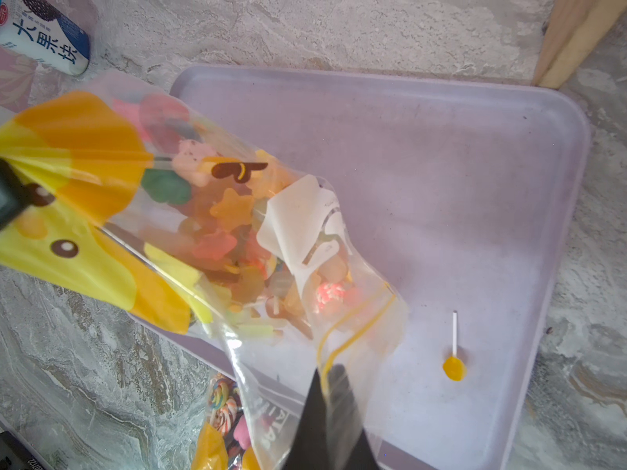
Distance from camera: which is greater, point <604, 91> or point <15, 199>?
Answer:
point <604, 91>
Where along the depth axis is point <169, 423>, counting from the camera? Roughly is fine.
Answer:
29 centimetres
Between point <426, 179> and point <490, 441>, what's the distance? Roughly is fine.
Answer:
18 centimetres
